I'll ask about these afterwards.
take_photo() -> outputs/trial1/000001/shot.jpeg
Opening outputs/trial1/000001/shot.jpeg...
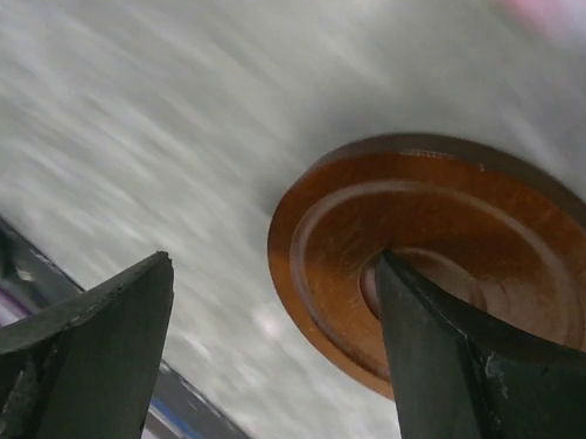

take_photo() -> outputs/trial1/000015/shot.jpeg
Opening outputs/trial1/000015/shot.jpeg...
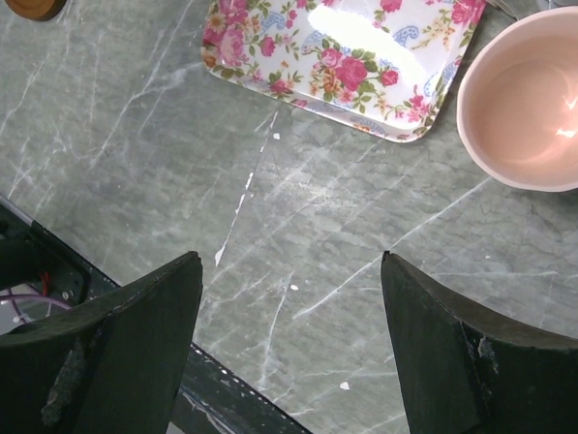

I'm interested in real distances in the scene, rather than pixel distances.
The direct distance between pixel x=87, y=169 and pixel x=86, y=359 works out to 17.2in.
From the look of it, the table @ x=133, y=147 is 16.5in from the camera.
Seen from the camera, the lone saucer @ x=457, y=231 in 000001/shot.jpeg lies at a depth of 5.0in.
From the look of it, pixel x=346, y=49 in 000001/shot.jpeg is 4.7in from the camera.
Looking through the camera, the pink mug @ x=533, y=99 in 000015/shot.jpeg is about 9.8in away.
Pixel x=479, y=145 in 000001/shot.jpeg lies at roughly 4.6in from the camera.
